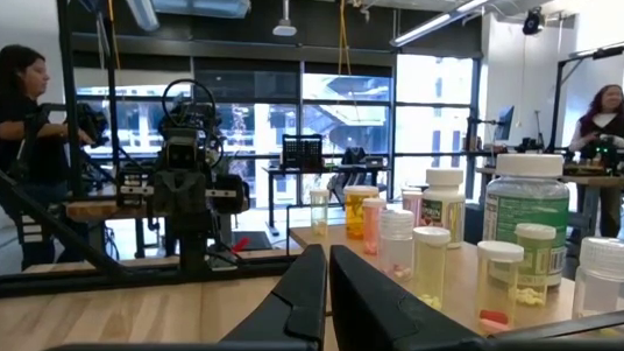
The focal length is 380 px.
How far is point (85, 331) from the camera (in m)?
0.54
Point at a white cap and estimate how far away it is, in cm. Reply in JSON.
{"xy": [611, 255], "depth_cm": 27.4}
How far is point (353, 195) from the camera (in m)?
0.48
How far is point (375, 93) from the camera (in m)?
4.92
